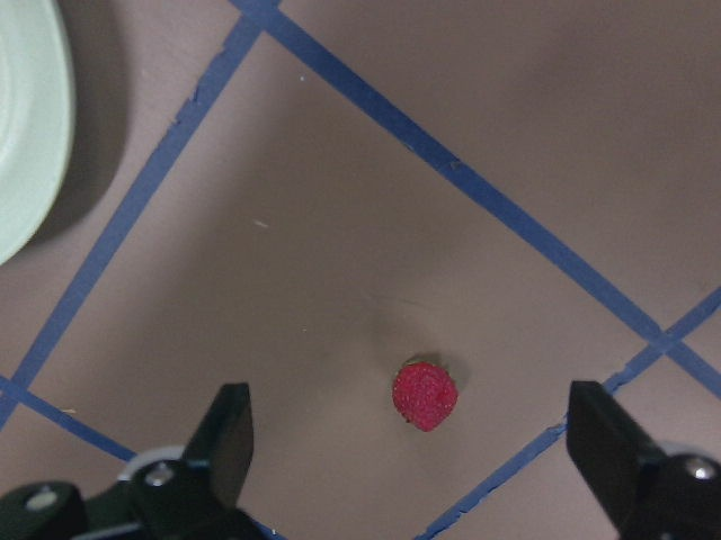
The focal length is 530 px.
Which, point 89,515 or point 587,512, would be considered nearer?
point 89,515

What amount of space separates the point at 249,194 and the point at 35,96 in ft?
0.30

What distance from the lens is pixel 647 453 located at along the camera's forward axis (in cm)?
10.7

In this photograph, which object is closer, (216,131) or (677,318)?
(216,131)

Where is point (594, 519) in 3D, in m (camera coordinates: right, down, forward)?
(0.129, 0.144, 0.302)

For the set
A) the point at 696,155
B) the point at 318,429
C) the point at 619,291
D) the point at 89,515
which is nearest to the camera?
the point at 89,515

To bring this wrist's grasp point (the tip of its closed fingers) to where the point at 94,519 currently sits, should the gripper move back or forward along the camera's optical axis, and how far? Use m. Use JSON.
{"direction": "back", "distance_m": 0.063}

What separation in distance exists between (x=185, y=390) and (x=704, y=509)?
24.5cm

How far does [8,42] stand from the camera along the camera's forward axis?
20.3 centimetres

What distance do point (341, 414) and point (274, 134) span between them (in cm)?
14.8

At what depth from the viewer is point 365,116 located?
21.9 centimetres

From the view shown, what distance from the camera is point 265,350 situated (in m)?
0.27

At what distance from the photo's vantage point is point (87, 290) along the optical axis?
0.26 meters

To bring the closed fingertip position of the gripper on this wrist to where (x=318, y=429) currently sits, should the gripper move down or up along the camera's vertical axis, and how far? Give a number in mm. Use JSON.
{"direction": "down", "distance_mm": 48}

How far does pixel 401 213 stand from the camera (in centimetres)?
23.5

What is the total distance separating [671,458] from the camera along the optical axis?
106mm

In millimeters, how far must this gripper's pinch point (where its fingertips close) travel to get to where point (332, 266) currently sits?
100

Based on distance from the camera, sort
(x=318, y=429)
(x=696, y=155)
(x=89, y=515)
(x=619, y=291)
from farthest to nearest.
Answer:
1. (x=318, y=429)
2. (x=619, y=291)
3. (x=696, y=155)
4. (x=89, y=515)

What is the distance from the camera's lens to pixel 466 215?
0.767ft

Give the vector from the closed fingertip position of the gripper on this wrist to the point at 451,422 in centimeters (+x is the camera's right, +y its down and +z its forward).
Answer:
(3.2, 4.3, 12.0)

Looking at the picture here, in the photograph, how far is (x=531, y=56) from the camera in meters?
0.21

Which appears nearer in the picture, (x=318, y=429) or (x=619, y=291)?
(x=619, y=291)

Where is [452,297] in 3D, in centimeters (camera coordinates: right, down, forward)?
(3.9, 1.4, 25.0)

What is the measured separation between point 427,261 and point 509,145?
6.2cm

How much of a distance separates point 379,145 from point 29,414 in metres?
0.24

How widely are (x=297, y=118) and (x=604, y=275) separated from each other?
15.4 centimetres

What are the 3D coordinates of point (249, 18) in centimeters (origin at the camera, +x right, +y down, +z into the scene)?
(-4.7, -9.8, 20.6)
